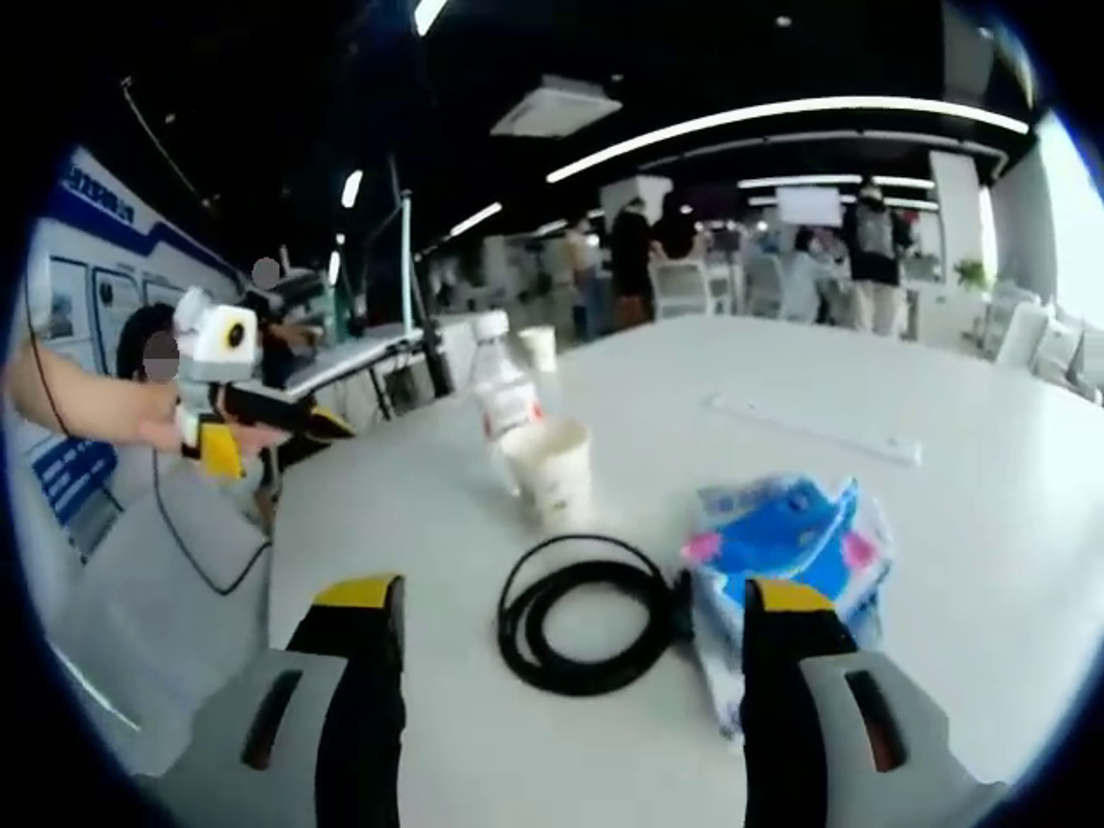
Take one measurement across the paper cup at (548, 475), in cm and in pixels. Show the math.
Actual size ≈ 5.8 cm
Edge pixels: (515, 477), (590, 473)
Size in pixels = √((590 − 515)² + (477 − 473)²) = 75 px
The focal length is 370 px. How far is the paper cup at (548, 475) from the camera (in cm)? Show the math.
Depth = focal length × actual size ÷ size in pixels = 370 × 5.8 ÷ 75 = 28.6 cm
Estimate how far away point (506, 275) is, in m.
4.529
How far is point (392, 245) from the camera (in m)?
0.565
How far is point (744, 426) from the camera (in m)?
0.404
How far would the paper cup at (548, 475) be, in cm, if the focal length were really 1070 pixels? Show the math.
Depth = focal length × actual size ÷ size in pixels = 1070 × 5.8 ÷ 75 = 82.7 cm
